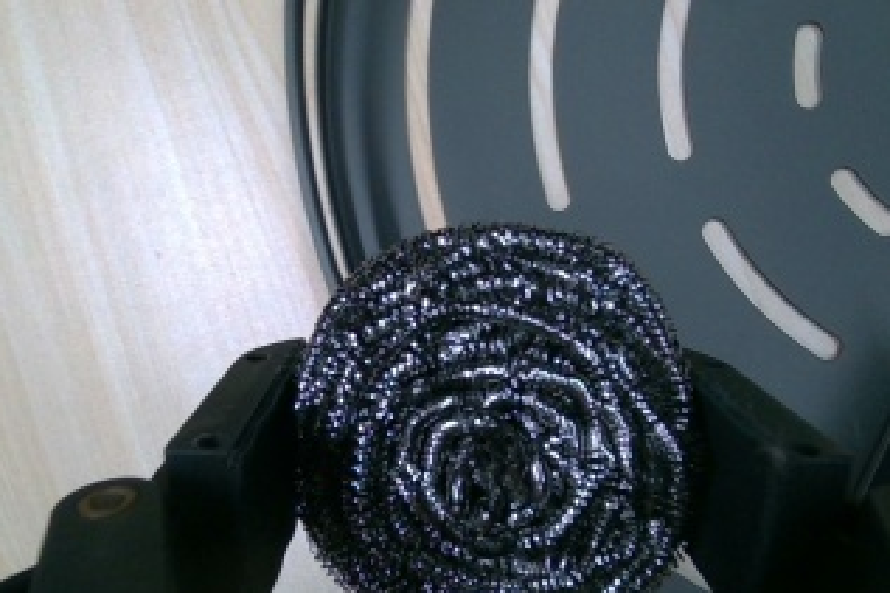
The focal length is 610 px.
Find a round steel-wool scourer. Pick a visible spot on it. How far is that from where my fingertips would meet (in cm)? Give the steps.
Where the fingertips would meet: pixel (462, 372), depth ≈ 11.2 cm
Round steel-wool scourer: pixel (495, 394), depth ≈ 7.7 cm
Ahead = object depth - fingertip depth = 7.7 - 11.2 = -3.5 cm
Right of the fingertips ≈ 0.1 cm
Down from the fingertips ≈ 0.1 cm
Total distance = √(ahead² + right² + down²) = √((-3.5)² + 0.1² + 0.1²) = 3.5 cm
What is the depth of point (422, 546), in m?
0.079
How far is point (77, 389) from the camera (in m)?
0.216
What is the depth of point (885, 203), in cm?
18.5
